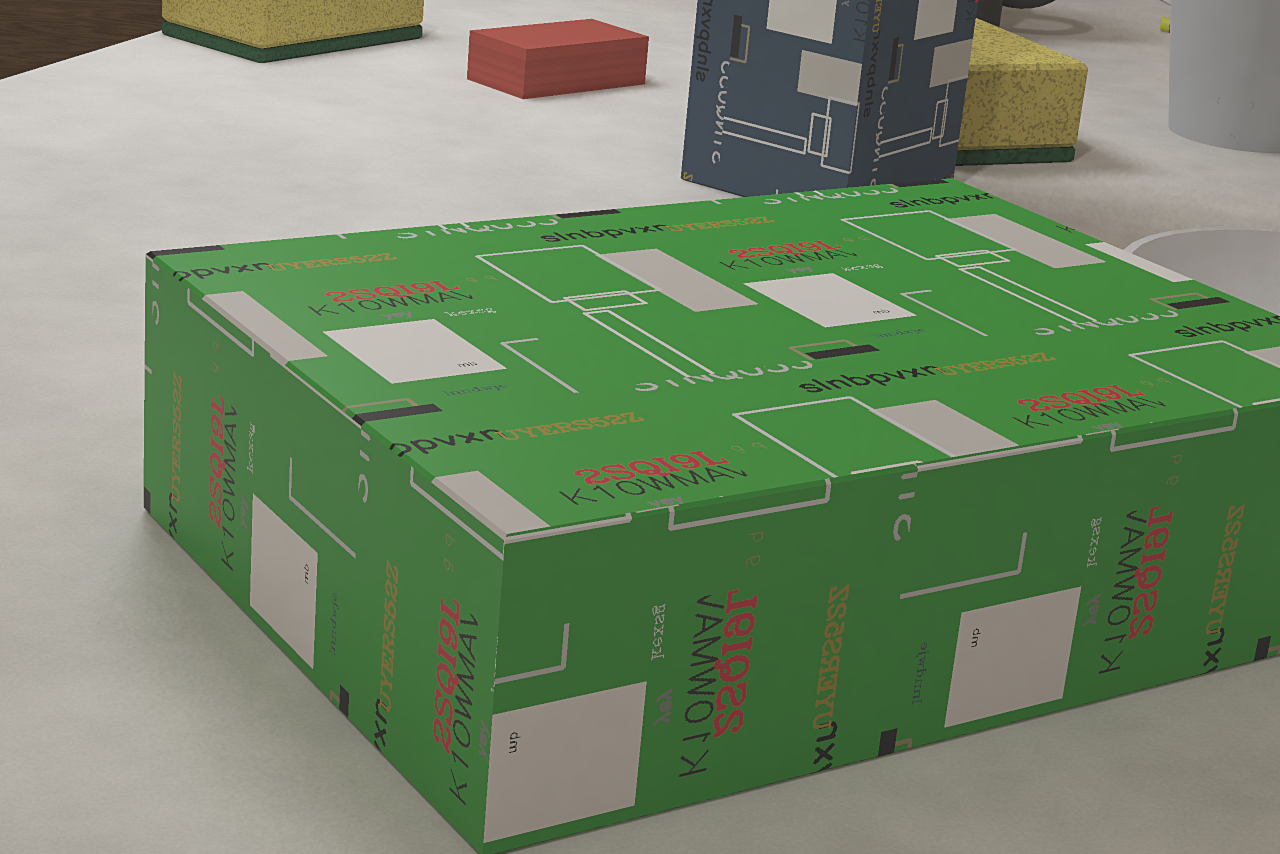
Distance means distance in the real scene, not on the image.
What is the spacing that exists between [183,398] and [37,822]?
123 mm

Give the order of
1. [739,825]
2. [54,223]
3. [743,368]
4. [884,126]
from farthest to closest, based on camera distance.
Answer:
[884,126], [54,223], [743,368], [739,825]

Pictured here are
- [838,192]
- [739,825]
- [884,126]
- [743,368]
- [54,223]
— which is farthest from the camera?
[884,126]

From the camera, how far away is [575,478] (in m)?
0.415

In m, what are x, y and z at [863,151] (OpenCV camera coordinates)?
(0.078, -0.096, 0.810)

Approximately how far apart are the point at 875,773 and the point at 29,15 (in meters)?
3.303

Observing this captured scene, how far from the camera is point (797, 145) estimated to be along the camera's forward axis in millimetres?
816

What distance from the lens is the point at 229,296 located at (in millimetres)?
491

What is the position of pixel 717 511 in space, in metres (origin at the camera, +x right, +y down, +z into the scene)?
(0.014, 0.015, 0.412)

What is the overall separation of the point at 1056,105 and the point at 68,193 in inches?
15.14

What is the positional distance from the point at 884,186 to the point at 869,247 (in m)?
0.060

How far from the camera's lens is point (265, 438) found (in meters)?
0.471

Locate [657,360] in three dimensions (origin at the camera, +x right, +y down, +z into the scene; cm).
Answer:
(0.4, -1.4, 47.7)

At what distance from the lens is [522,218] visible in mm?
564

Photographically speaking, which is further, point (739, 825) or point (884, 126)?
point (884, 126)

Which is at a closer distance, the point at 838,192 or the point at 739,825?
the point at 739,825

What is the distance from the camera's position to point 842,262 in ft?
1.814

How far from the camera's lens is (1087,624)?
1.568 feet

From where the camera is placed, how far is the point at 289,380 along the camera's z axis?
1.500ft

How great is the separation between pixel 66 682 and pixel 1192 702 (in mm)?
234

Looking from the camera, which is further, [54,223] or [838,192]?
[54,223]

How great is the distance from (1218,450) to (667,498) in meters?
0.135

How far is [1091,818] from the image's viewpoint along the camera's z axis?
0.444 metres
